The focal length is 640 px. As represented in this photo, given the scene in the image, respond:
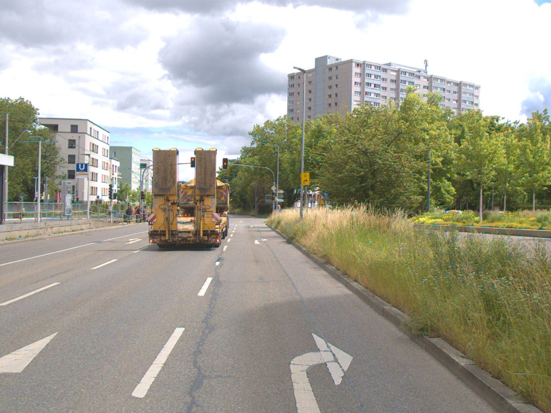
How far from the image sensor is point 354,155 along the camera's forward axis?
30.6m

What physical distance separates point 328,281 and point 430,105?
2052 inches

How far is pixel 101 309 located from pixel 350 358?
4587mm

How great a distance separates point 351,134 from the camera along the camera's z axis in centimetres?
3261

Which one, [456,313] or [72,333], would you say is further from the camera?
[72,333]

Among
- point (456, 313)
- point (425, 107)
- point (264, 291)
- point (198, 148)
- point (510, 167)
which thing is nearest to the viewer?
point (456, 313)

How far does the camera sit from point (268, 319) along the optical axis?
8.80m

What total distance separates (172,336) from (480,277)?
4.18 m

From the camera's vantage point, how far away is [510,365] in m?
5.26

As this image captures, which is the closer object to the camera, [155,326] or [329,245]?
[155,326]

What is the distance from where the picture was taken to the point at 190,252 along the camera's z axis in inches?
875

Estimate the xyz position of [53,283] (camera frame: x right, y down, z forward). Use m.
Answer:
(-4.46, 1.49, 12.95)

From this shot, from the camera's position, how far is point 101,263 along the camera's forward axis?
1792 centimetres

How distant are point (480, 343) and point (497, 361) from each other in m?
0.33

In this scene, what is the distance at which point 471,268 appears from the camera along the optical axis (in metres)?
8.40

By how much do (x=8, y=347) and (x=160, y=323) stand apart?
6.56 ft

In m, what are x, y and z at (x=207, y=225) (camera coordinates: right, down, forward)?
(-2.38, 0.64, 22.53)

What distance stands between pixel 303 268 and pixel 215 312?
6.97 m

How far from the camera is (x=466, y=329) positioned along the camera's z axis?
21.1 feet

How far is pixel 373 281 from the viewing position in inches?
427

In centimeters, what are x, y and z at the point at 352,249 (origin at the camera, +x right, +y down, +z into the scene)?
(166, 90, 1388)

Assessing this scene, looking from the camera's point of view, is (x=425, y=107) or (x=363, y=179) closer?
(x=363, y=179)

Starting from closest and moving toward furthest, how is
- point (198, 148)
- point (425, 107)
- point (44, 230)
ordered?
1. point (198, 148)
2. point (44, 230)
3. point (425, 107)
